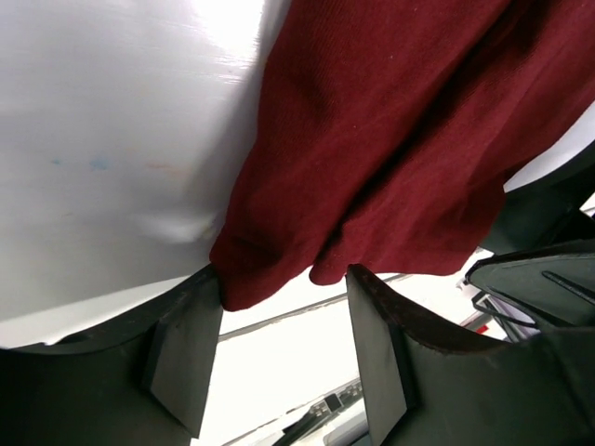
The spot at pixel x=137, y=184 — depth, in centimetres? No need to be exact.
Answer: 10 cm
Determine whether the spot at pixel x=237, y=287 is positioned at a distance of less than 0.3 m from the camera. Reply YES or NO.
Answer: YES
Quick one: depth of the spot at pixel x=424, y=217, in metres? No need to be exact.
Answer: 0.21 m
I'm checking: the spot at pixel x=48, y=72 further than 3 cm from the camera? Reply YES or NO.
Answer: YES
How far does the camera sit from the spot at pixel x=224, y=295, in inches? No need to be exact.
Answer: 6 in
